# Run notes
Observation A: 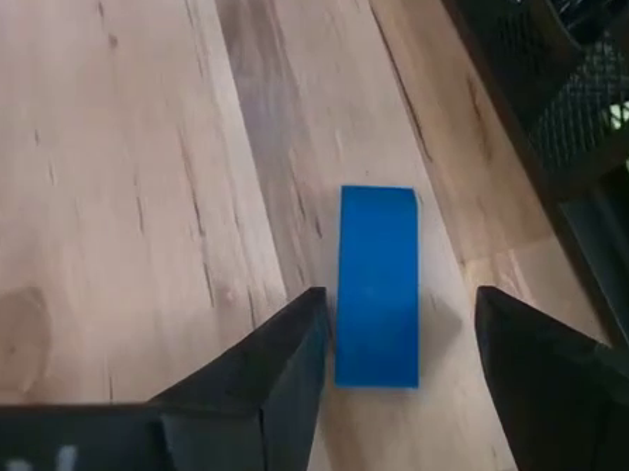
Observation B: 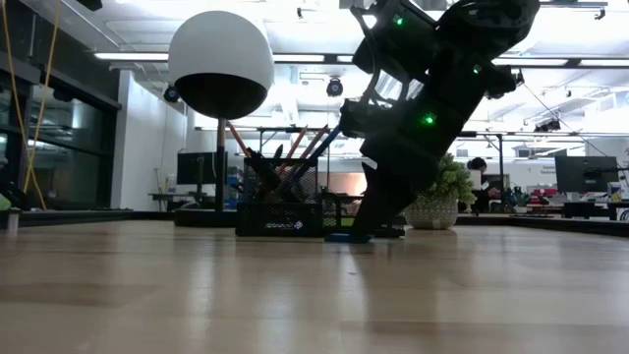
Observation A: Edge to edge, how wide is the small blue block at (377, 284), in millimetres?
18 millimetres

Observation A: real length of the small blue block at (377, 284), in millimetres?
47 millimetres

